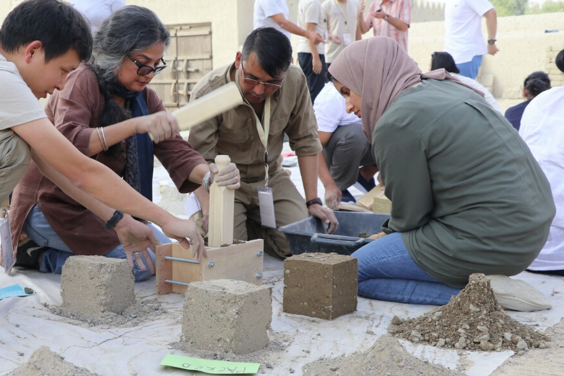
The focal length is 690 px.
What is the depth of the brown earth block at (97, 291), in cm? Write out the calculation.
Edges: (60, 287), (134, 287)
Real size ≈ 33.0 cm
Size in the image = 134 − 60 = 74 px
Depth = focal length × real size ÷ size in the image = 690 × 33.0 ÷ 74 = 307.7 cm
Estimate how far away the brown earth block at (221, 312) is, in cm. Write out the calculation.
Edges: (182, 316), (271, 316)
Real size ≈ 33.8 cm
Size in the image = 271 − 182 = 89 px
Depth = focal length × real size ÷ size in the image = 690 × 33.8 ÷ 89 = 262.0 cm
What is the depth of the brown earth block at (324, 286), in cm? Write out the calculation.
Edges: (283, 286), (357, 286)
Real size ≈ 33.3 cm
Size in the image = 357 − 283 = 74 px
Depth = focal length × real size ÷ size in the image = 690 × 33.3 ÷ 74 = 310.5 cm
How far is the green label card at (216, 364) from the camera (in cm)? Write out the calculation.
Edges: (162, 360), (257, 371)
Real size ≈ 34.3 cm
Size in the image = √((257 − 162)² + (371 − 360)²) = 96 px
Depth = focal length × real size ÷ size in the image = 690 × 34.3 ÷ 96 = 246.5 cm
